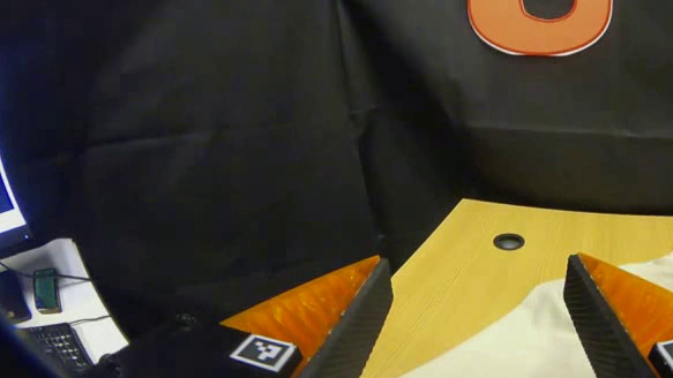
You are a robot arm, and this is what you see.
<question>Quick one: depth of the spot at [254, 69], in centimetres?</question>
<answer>The depth is 67.3 cm.</answer>
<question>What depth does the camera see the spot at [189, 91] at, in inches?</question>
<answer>The camera is 25.4 in from the spot at [189, 91].</answer>
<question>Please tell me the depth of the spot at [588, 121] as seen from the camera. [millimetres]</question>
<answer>Depth: 532 mm.</answer>
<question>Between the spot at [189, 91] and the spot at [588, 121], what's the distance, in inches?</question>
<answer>It's about 29.2 in.</answer>
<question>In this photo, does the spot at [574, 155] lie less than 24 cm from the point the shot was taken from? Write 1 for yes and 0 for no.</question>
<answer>0</answer>
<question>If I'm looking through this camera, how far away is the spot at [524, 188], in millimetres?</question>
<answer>The spot at [524, 188] sits about 681 mm away.</answer>
